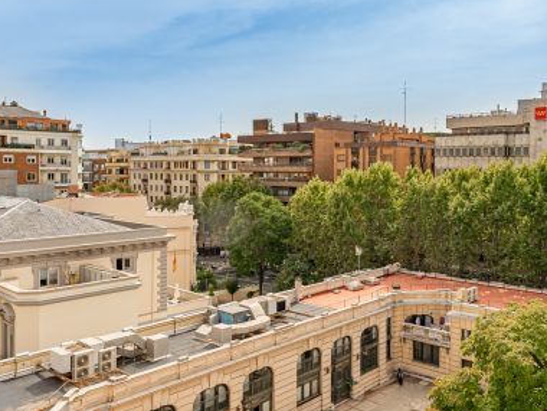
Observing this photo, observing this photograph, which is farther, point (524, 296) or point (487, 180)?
point (487, 180)

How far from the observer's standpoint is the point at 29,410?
2125cm

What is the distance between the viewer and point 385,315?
121ft

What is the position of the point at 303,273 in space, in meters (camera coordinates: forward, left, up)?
(58.48, -3.54, -6.83)

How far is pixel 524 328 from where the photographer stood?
16.8m

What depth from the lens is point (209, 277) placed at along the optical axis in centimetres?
6500

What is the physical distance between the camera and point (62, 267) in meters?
33.4

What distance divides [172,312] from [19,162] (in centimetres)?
4863

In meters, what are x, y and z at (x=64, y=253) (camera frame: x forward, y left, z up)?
(33.13, 10.60, -2.43)

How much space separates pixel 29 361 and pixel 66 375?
2.17 m

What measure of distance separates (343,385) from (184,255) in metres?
22.9

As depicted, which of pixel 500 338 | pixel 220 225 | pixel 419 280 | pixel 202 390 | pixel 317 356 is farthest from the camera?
pixel 220 225

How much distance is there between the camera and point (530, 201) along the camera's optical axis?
40007 mm

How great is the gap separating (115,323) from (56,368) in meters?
7.62

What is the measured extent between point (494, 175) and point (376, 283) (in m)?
13.1

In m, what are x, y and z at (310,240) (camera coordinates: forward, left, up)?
(58.72, -4.28, -3.50)

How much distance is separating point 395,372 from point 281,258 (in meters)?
28.1

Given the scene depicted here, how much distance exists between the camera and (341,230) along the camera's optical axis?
54.2 metres

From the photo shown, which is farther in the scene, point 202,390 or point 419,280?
point 419,280

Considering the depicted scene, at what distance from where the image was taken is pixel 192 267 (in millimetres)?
53783

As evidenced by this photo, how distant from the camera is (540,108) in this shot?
67.8m

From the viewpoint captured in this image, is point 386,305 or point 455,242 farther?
point 455,242

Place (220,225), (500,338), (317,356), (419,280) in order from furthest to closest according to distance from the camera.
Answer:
(220,225)
(419,280)
(317,356)
(500,338)
